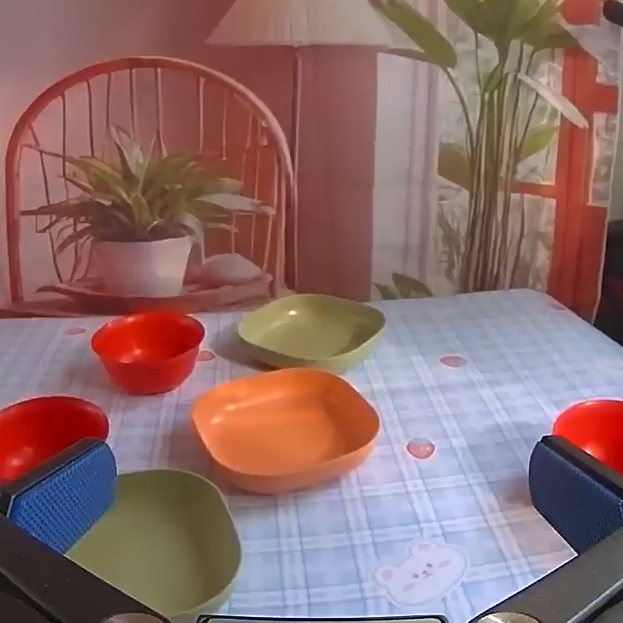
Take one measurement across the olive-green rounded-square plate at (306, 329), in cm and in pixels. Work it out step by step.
Physical size ≈ 15.9 cm
Opposite edges: (239, 325), (378, 338)
Size in the image = √((378 - 239)² + (338 - 325)²) = 140 px
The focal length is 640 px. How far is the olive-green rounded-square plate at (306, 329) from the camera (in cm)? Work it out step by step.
Depth = focal length · physical size / size in the image = 640 · 15.9 / 140 = 72.7 cm
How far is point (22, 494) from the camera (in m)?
0.10
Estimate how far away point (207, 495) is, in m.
0.46
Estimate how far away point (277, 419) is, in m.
0.59
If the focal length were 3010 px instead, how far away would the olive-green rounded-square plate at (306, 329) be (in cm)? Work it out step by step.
Depth = focal length · physical size / size in the image = 3010 · 15.9 / 140 = 341.9 cm
